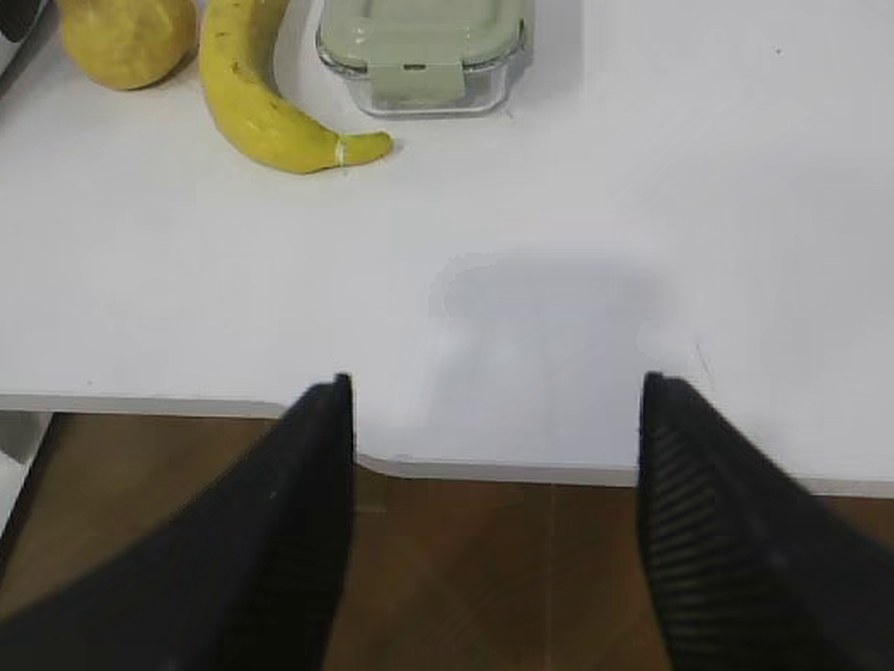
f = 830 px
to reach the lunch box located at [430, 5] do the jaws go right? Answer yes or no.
No
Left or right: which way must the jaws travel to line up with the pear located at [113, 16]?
left
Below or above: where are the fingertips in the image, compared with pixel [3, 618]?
Above
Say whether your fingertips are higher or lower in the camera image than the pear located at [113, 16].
Lower
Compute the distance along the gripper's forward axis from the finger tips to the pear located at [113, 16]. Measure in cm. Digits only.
36.4
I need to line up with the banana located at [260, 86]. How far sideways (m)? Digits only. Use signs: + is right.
-0.112
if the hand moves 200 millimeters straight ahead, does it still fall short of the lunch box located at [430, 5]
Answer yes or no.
Yes
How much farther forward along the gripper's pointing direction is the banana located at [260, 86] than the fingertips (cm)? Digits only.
33.1
